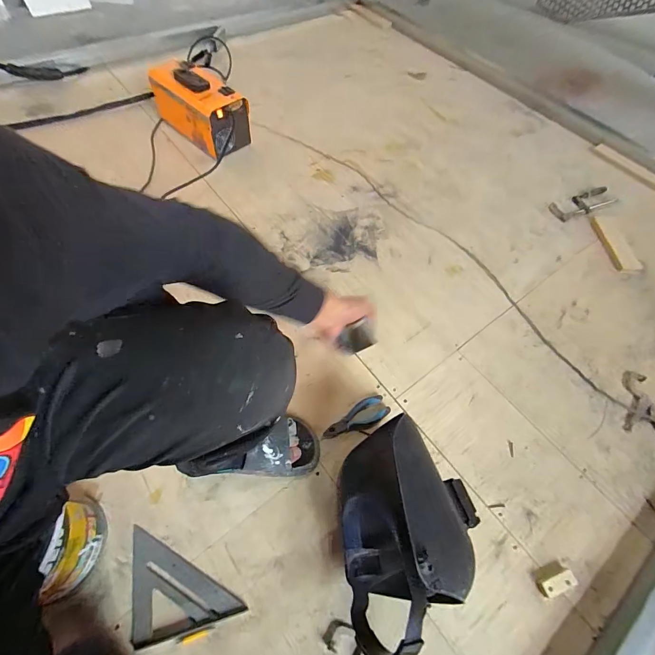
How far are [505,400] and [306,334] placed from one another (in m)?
0.49

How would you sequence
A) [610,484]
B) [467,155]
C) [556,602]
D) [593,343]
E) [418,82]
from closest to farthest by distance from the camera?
[556,602], [610,484], [593,343], [467,155], [418,82]

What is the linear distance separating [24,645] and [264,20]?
7.263 ft

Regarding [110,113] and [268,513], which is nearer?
[268,513]

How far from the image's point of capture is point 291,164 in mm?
1177

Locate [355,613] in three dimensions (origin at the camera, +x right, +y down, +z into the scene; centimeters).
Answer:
(4.5, 45.5, 54.7)

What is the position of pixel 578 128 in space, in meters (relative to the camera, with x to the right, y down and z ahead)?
(0.931, -0.739, 1.276)

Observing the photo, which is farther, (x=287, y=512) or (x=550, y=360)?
(x=550, y=360)

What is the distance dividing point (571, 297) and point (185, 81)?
4.275 feet

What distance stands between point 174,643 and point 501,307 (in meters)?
0.97

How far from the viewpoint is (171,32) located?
1476 millimetres

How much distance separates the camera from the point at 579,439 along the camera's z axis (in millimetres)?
760

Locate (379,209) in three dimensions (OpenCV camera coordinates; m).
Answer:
(0.162, -0.368, 1.073)

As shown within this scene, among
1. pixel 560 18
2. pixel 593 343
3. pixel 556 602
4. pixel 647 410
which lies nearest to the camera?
pixel 556 602

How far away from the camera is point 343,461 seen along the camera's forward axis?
717 millimetres

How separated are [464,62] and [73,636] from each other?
2094 millimetres

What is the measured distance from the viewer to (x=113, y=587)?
58.3 centimetres

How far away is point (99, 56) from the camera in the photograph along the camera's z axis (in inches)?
53.49

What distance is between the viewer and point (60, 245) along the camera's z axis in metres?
0.26

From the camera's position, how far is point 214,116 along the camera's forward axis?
1052mm

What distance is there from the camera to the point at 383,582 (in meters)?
0.59

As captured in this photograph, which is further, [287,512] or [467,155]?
[467,155]

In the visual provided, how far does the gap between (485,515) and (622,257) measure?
863mm
